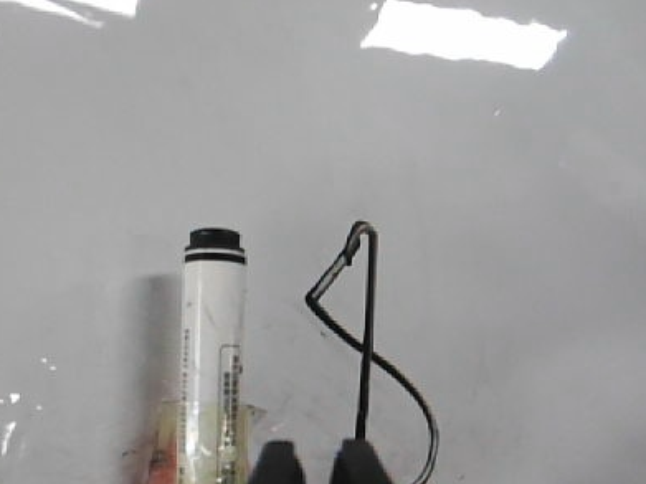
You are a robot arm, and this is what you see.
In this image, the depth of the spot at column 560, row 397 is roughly 34.2 centimetres.
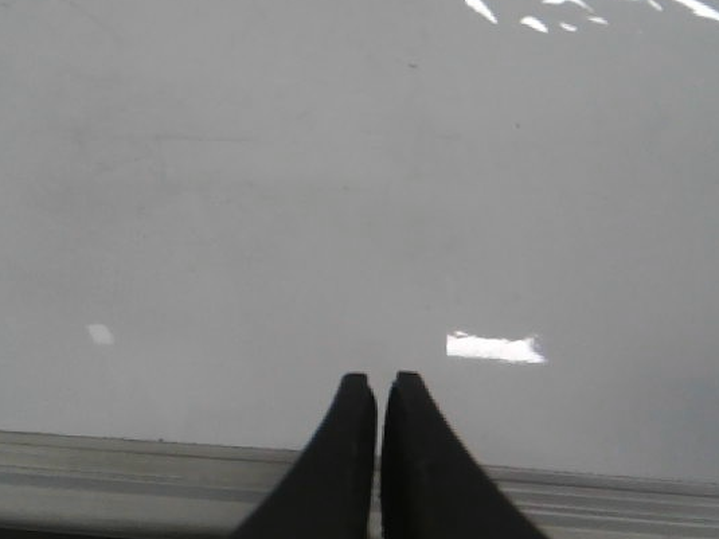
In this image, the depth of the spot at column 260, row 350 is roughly 20.9 centimetres.
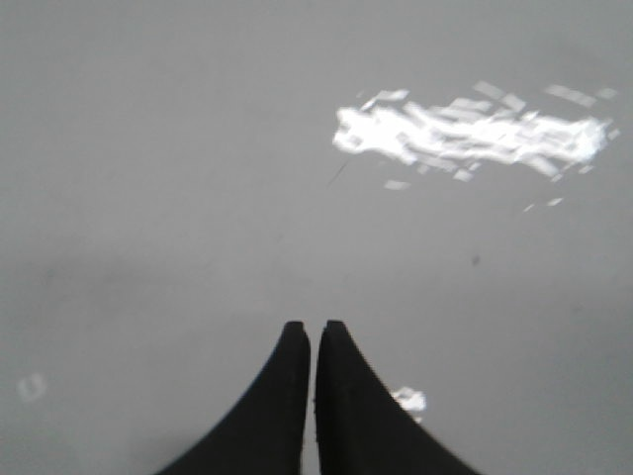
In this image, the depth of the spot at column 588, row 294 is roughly 18.3 centimetres.
